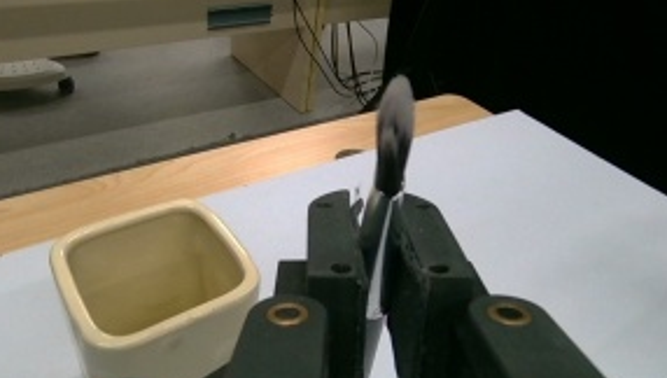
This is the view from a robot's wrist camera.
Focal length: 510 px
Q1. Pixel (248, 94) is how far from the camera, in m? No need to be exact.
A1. 1.9

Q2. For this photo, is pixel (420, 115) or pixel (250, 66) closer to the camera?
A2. pixel (420, 115)

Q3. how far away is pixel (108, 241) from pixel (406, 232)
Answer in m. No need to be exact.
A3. 0.2

